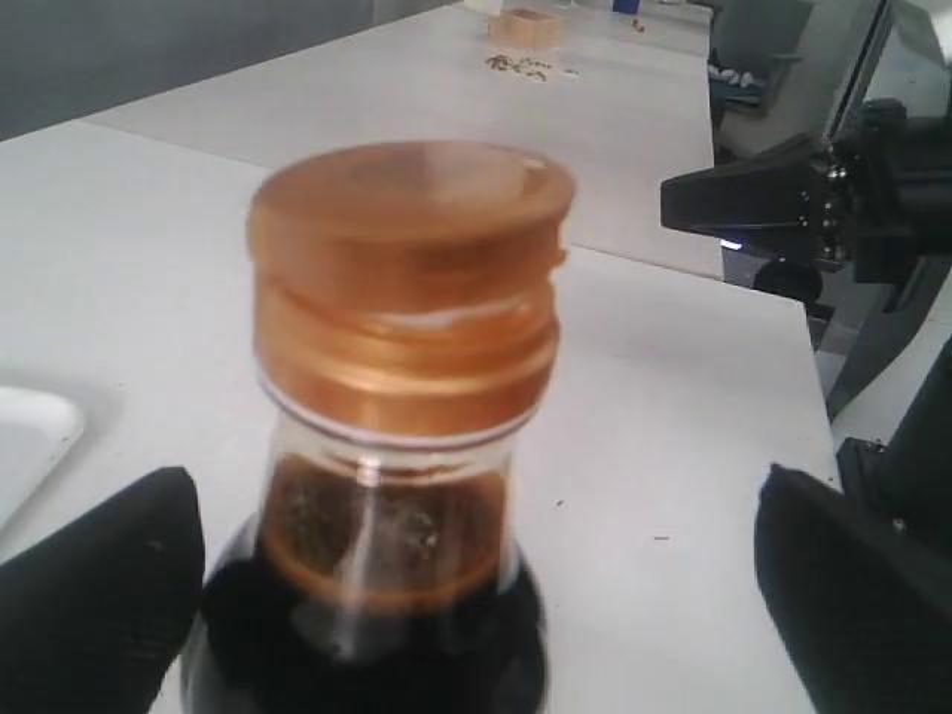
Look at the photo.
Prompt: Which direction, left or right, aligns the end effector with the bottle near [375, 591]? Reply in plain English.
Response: Left for the bottle near [375, 591].

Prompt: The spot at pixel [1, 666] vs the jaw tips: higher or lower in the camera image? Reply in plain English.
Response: The spot at pixel [1, 666] is lower in the camera image.

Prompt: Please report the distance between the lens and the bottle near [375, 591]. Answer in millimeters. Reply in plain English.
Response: Close to 98 mm.

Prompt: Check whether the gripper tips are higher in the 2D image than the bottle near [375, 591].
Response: Yes.

